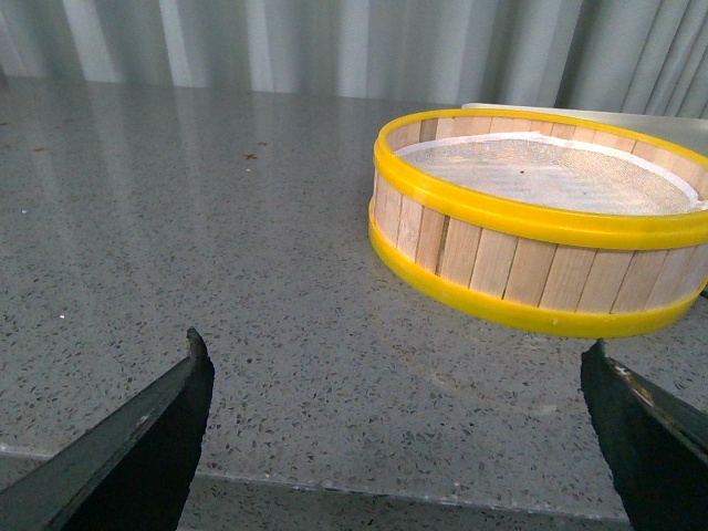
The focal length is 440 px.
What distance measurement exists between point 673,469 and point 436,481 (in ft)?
0.306

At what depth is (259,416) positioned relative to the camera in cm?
17.5

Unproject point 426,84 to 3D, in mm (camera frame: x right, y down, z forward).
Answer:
(122, -315, 740)

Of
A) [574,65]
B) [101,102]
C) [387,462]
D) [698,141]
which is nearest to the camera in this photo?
[387,462]

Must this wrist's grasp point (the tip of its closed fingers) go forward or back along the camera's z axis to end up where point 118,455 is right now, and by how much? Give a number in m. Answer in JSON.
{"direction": "back", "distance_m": 0.035}

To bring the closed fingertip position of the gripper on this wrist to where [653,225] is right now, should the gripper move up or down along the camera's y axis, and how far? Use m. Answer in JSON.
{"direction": "up", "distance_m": 0.042}

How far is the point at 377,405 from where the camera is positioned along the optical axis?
18.2 centimetres

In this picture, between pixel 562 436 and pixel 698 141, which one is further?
pixel 698 141

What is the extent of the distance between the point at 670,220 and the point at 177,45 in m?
0.737

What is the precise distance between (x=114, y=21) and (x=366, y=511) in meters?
0.832

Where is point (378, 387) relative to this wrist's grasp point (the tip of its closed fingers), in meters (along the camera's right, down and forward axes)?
(0.002, 0.029, 0.089)

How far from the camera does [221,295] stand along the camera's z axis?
24.2 cm

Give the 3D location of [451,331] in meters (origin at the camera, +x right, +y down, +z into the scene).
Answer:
(0.050, 0.030, 0.226)

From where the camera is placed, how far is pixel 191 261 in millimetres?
271

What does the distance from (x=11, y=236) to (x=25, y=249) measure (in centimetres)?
2.7

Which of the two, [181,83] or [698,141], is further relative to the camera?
[181,83]

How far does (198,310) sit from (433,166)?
22.0 centimetres

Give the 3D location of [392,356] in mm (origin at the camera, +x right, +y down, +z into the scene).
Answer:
(18, 40, 207)

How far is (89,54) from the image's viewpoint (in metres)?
0.727

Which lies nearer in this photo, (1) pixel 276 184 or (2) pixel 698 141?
(1) pixel 276 184

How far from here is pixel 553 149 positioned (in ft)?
1.234

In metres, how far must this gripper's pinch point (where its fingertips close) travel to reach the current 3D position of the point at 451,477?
0.080

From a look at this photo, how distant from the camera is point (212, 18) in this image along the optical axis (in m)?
0.696

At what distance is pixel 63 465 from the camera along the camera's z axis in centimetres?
6.4

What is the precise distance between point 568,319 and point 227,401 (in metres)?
0.166

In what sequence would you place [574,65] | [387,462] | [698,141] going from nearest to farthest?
[387,462], [698,141], [574,65]

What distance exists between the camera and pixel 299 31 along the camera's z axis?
70.2cm
